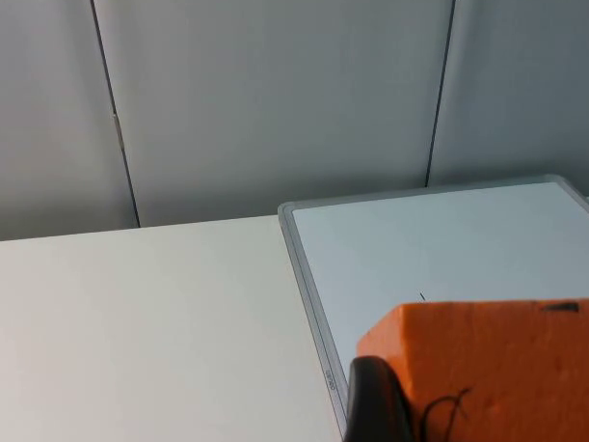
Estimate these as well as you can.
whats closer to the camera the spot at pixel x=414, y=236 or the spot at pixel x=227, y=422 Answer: spot at pixel x=227, y=422
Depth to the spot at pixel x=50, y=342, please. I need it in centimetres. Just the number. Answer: 59.5
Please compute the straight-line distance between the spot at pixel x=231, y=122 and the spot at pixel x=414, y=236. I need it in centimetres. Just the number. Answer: 26.7
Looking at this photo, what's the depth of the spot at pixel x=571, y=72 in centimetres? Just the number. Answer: 75.4
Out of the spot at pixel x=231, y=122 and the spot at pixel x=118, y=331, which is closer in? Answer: spot at pixel x=118, y=331
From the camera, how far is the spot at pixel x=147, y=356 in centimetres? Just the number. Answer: 57.5
